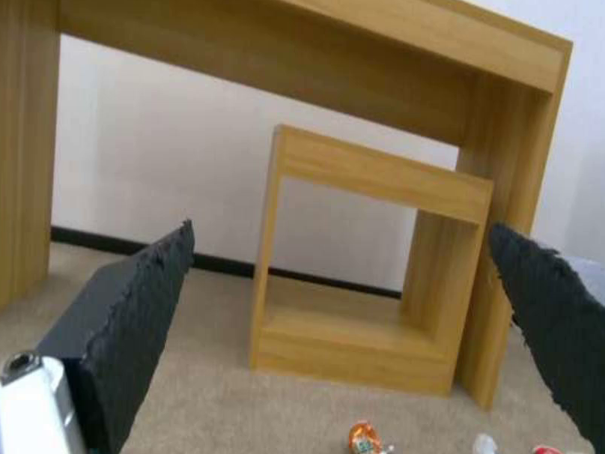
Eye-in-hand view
**Question:** Compute the depth of point [547, 187] in camera coordinates. Measure in feet. Leave out the unit.
**Answer:** 5.4

**Question:** Point to a small wooden shelf.
**Answer:** [358, 268]

**Question:** distance from camera to the big wooden table at [313, 37]? Measure in feet. Leave out the unit.
**Answer:** 3.6

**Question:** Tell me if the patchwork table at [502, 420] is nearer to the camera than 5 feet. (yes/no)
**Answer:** Not in frame.

